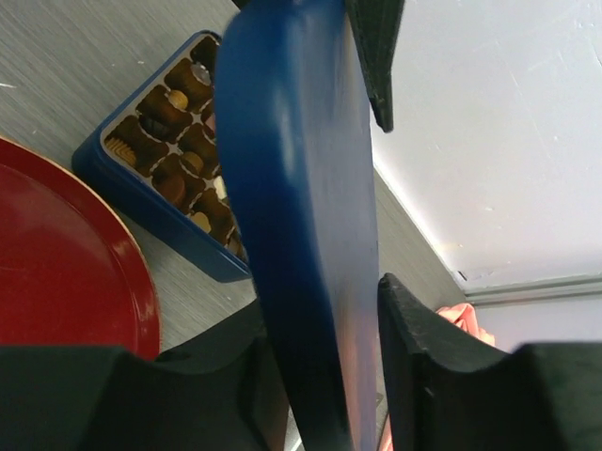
[request] Which side of the fingers is the blue box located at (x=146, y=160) on, and how far over?
[reply] Close to 6.5 inches to the left.
[request] how far left or right do the fingers have to go to be in line with the plate located at (x=52, y=284)
[reply] 8.5 inches to the left to line up with the plate located at (x=52, y=284).
[request] Is the gripper going to be short of the plate located at (x=52, y=284) even after moving 6 inches in the direction it points? Answer yes or no.
[reply] no
[request] What's the remaining forward stroke to the blue box?
[reply] 7.2 inches in the pointing direction.
